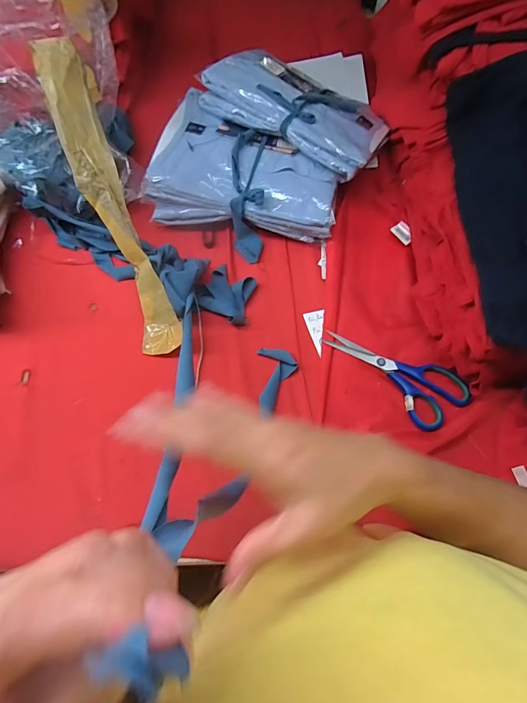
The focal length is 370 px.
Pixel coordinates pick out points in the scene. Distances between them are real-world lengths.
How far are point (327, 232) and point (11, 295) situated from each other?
0.44 m

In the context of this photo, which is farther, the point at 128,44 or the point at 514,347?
the point at 128,44

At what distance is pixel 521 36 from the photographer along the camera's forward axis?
0.46 meters

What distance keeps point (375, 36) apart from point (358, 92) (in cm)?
14.2

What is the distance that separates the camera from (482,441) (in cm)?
43.4

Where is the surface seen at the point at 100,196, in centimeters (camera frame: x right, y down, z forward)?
(-19.7, -18.7, 45.3)

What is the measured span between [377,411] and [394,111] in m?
0.47

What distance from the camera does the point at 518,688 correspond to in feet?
0.49

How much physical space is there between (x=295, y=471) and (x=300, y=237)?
39.8 cm

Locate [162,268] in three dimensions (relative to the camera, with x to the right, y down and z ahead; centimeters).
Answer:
(-12.8, -10.6, 47.8)

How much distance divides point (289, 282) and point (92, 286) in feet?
0.91

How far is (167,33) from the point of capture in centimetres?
74.5

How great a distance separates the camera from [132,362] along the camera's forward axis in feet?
1.57

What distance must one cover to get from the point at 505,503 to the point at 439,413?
187 mm

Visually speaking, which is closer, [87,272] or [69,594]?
[69,594]

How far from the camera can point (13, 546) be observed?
40.6 cm

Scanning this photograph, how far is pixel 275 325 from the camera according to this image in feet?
1.65

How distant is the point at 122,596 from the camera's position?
0.10 metres

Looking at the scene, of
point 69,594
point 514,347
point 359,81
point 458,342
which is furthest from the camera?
point 359,81

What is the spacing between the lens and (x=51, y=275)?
53.2cm

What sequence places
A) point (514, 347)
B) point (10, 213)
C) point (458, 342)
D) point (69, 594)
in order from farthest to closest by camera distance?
point (10, 213) > point (458, 342) > point (514, 347) > point (69, 594)

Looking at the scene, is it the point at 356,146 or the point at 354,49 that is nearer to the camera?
the point at 356,146

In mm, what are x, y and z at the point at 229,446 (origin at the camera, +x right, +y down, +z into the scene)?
(-19, 52, 207)
